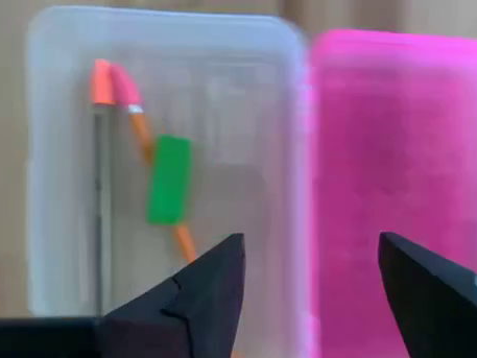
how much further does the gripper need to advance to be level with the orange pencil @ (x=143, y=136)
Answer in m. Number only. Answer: 0.098
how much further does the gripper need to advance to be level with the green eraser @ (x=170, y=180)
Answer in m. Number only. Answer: 0.083
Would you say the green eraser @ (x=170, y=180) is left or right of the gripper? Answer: left
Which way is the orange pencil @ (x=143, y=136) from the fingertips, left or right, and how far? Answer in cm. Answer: left by 9.2
